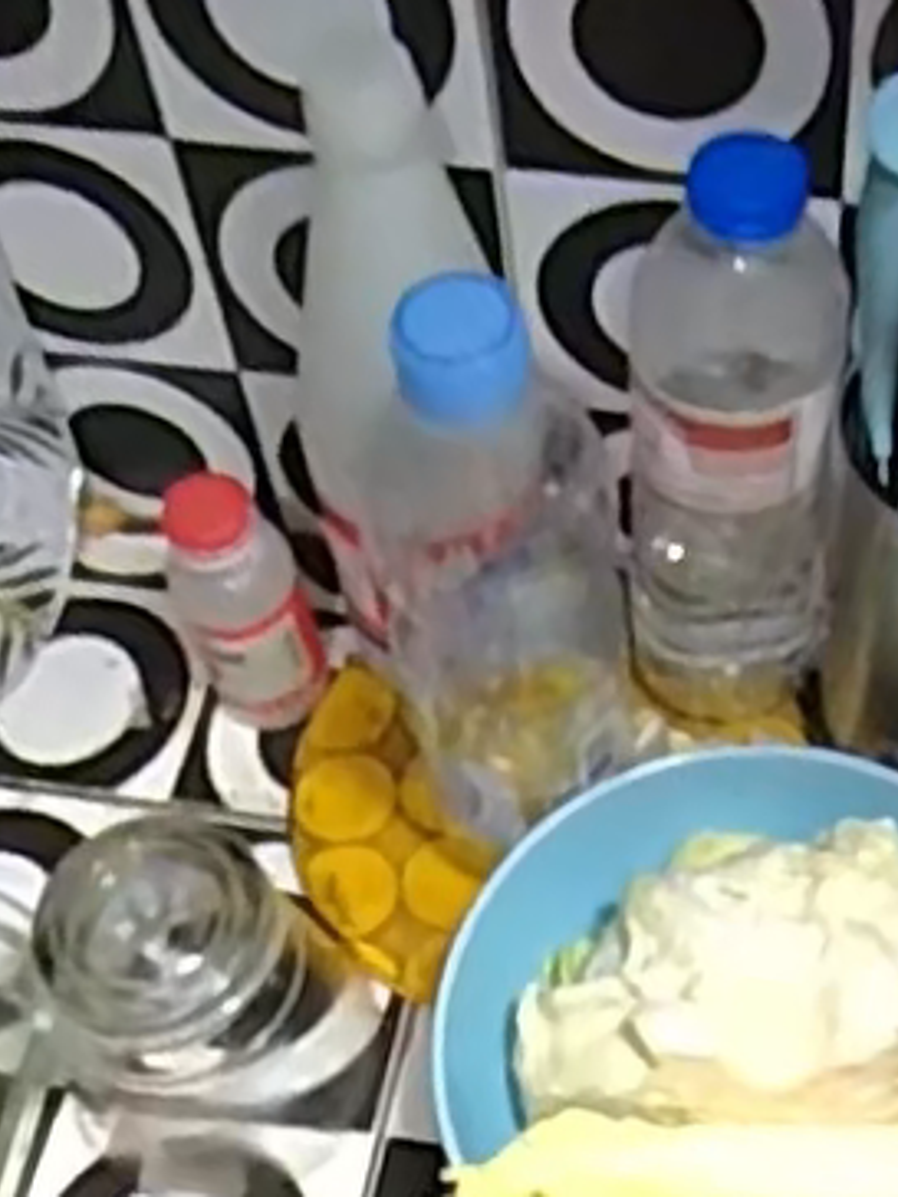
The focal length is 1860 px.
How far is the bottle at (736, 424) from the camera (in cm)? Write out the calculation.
Edges: (736, 130), (736, 722)
Actual size: about 17.8 cm
Size in pixels = 722 - 130 = 592 px
Depth = focal length * actual size / size in pixels = 1860 * 17.8 / 592 = 55.9 cm
